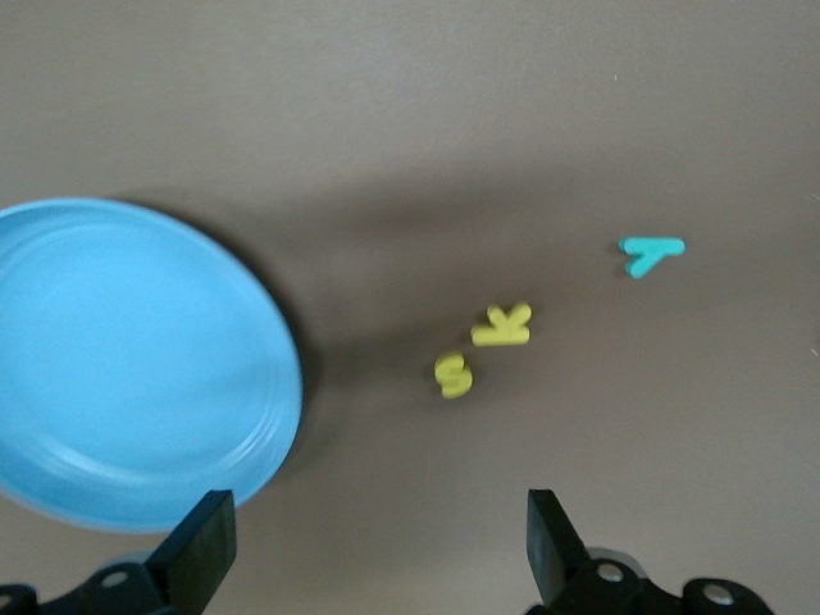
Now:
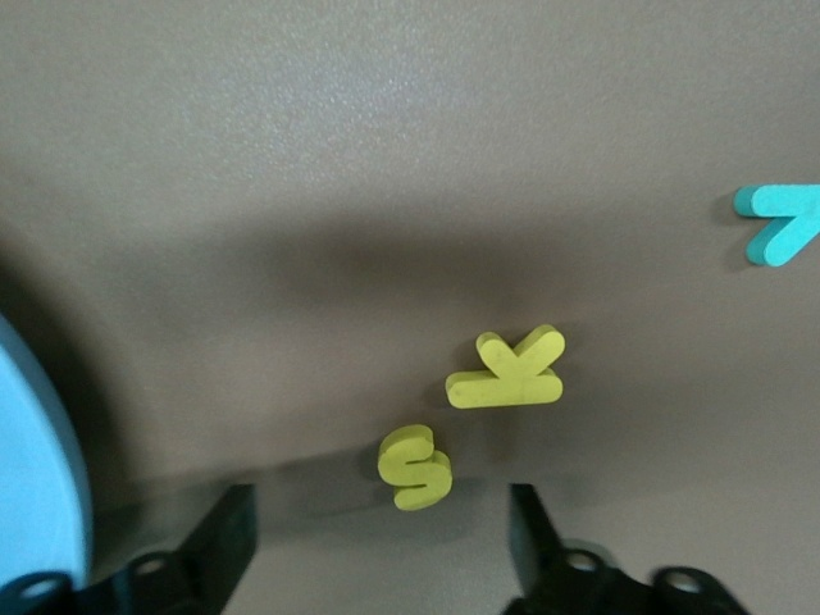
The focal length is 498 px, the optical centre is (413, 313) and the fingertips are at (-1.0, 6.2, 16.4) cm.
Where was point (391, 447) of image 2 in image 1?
[442, 363]
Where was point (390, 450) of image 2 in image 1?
[442, 364]
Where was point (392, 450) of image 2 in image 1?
[443, 364]
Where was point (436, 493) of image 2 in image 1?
[463, 389]
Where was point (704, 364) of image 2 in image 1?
[601, 327]
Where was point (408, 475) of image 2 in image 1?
[450, 378]
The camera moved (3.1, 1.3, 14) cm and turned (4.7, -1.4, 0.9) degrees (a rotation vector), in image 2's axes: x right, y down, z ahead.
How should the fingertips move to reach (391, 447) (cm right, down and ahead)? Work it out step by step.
In image 1: (442, 363)
Lens distortion: small
Corrected for the turn = (442, 363) rotated by (-4.7, 1.4, -0.9) degrees = (456, 404)
Disparity in x = 456 - 391 = 65 px
Pixels from centre = 456 - 413 = 43 px
Depth = (focal length * move right - pixels from centre * move ahead) / disparity = (498 * 3.1 - 43 * 14) / 65 = (1543.8 - 602) / 65 = 941.8 / 65 = 14.5 cm
Right of the camera = (x - centre x) * depth / focal length = (391 - 413) * 14.5 / 498 = -0.6 cm
Down from the camera = (y - centre y) * depth / focal length = (447 - 313) * 14.5 / 498 = 3.9 cm
From the fingertips = (right, down, depth) - fingertips = (-0.6, 3.9, 14.5) - (-1.0, 6.2, 16.4) = (0.4, -2.3, -1.9) cm
Would closing now pinch that exact spot? no
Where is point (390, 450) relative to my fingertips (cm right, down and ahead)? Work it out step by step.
In image 1: (442, 364)
Lens distortion: small
Corrected for the turn = (442, 364) rotated by (-4.7, 1.4, -0.9) degrees = (456, 405)
Disparity in x = 456 - 390 = 66 px
Pixels from centre = 456 - 413 = 43 px
Depth = (focal length * move right - pixels from centre * move ahead) / disparity = (498 * 3.1 - 43 * 14) / 66 = (1543.8 - 602) / 66 = 941.8 / 66 = 14.3 cm
Right of the camera = (x - centre x) * depth / focal length = (390 - 413) * 14.3 / 498 = -0.7 cm
Down from the camera = (y - centre y) * depth / focal length = (450 - 313) * 14.3 / 498 = 3.9 cm
From the fingertips = (right, down, depth) - fingertips = (-0.7, 3.9, 14.3) - (-1.0, 6.2, 16.4) = (0.3, -2.3, -2.1) cm
Would closing now pinch that exact spot? no
